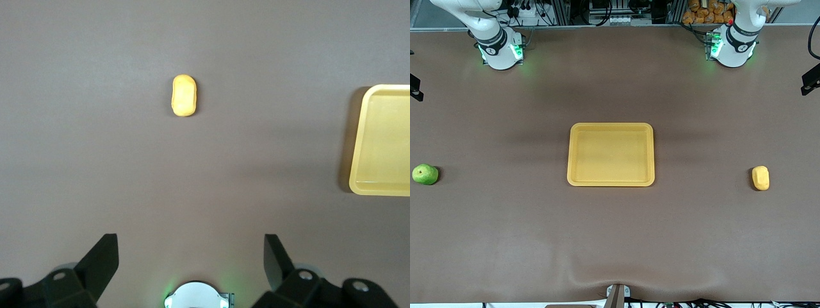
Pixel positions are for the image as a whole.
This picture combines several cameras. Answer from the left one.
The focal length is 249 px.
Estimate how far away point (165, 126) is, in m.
0.610
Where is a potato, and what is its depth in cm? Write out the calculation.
Position in the image: (184, 95)
Edges: (183, 74), (183, 116)
Span in the image = 116 − 74 = 42 px
True span ≈ 9.3 cm
Distance = focal length × true span ÷ span in the image = 249 × 9.3 ÷ 42 = 55.1 cm
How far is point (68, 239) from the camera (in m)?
0.696
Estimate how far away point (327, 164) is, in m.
0.610
